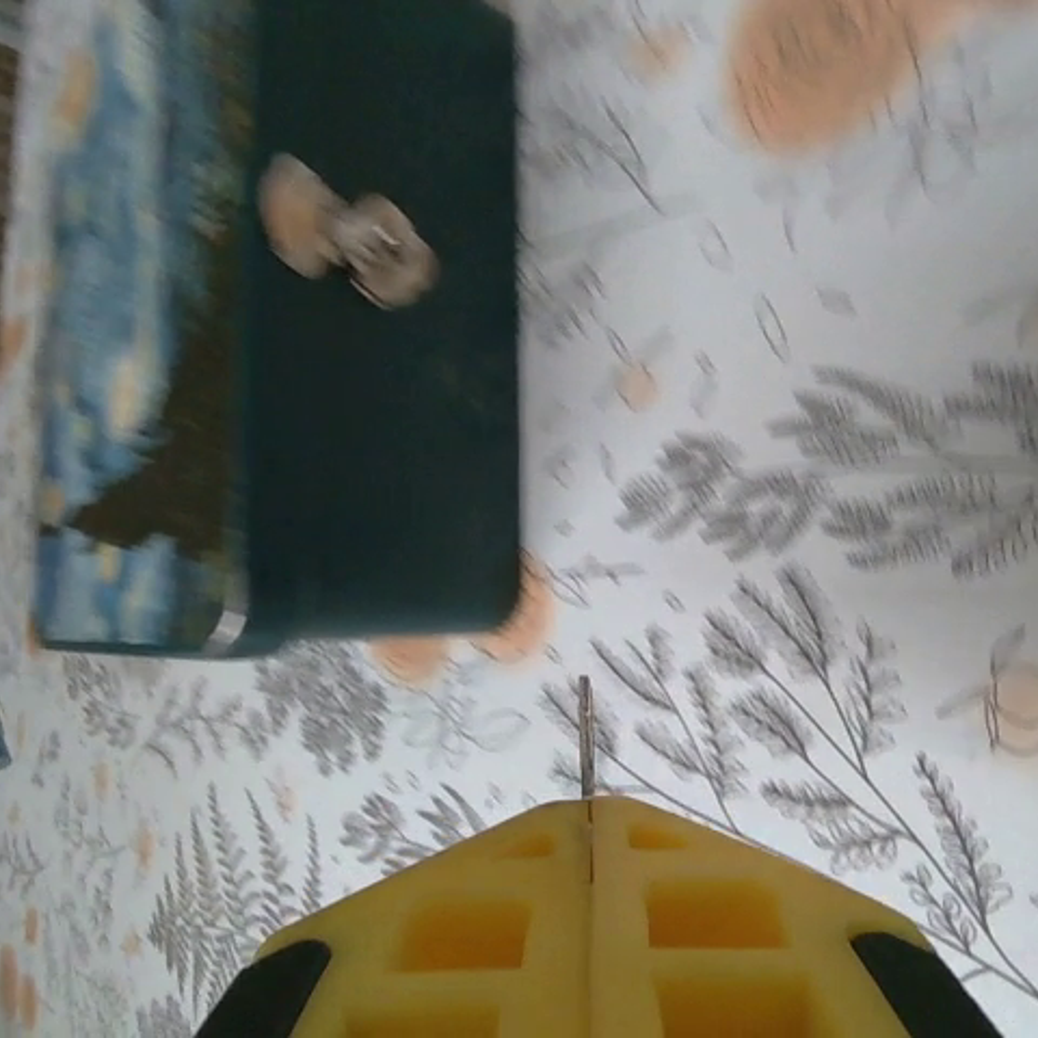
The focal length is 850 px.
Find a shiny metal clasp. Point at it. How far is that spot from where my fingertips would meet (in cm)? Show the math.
Where the fingertips would meet: pixel (584, 838), depth ≈ 9.4 cm
Shiny metal clasp: pixel (318, 232), depth ≈ 17.0 cm
Ahead = object depth - fingertip depth = 17.0 - 9.4 = 7.6 cm
Right of the fingertips ≈ -5.3 cm
Down from the fingertips ≈ -9.3 cm
Straight-line distance = sqrt(ahead^2 + right^2 + down^2) = sqrt(7.6^2 + (-5.3)^2 + (-9.3)^2) = 13.1 cm
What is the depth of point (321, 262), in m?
0.171
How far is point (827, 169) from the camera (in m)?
0.161
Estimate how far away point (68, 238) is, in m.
0.237
